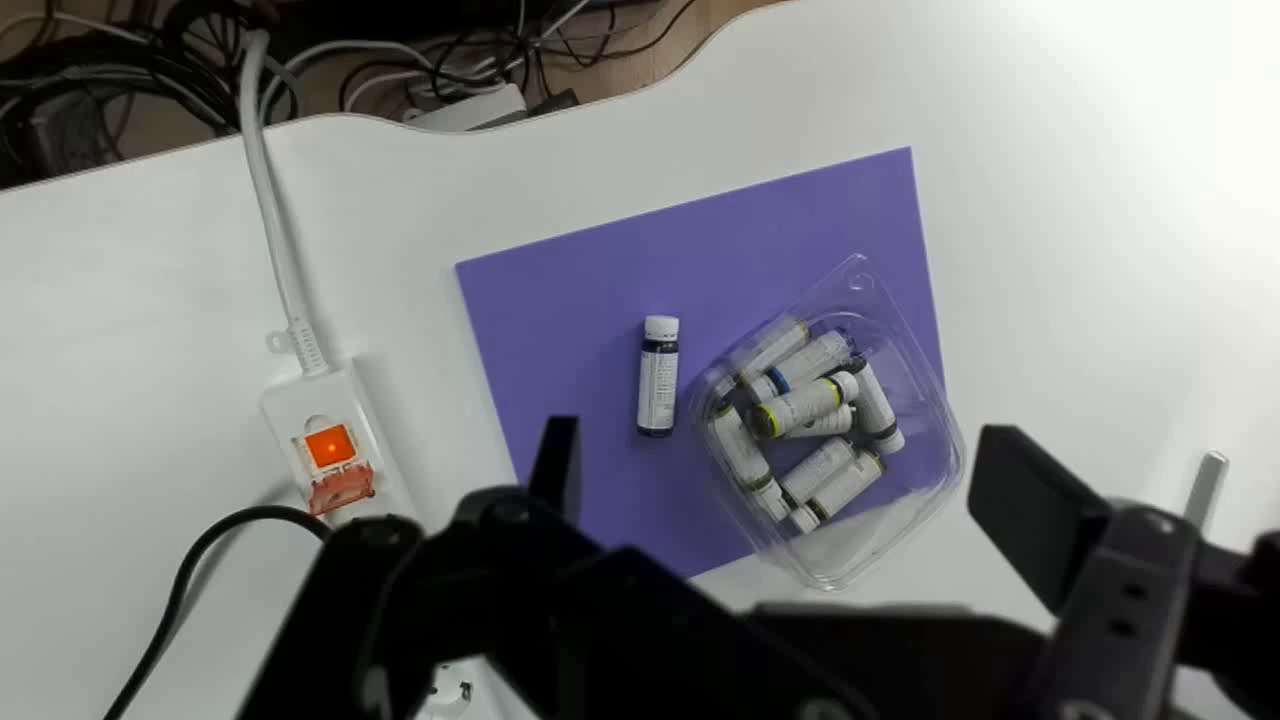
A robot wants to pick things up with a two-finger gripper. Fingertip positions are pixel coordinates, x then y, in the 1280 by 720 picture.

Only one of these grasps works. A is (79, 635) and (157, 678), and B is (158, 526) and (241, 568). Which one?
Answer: B

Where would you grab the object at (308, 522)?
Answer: [[178, 527], [226, 562]]

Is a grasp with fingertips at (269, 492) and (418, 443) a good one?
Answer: No

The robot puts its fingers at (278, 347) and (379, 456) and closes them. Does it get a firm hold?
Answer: No

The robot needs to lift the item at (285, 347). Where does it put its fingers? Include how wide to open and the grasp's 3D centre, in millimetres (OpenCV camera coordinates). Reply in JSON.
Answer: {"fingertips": [[251, 384], [404, 421]], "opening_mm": 88, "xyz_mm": [-187, 23, 440]}

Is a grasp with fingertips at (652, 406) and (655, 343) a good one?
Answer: No

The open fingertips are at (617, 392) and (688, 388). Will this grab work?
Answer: Yes

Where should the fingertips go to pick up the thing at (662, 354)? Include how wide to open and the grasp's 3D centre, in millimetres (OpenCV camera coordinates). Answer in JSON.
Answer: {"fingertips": [[622, 375], [684, 374]], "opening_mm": 43, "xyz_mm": [8, 7, 495]}

